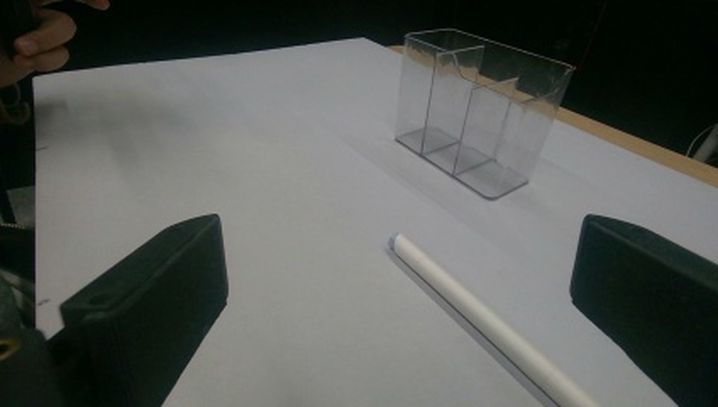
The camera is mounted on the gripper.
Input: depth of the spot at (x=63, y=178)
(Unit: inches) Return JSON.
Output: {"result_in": 11.4}
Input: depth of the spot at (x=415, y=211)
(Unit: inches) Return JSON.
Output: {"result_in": 11.2}
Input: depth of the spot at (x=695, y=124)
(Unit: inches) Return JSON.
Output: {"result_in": 61.0}
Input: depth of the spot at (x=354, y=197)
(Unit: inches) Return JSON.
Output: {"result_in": 11.6}
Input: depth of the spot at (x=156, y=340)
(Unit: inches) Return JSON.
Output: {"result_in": 2.5}
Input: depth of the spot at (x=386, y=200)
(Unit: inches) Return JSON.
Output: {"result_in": 11.6}
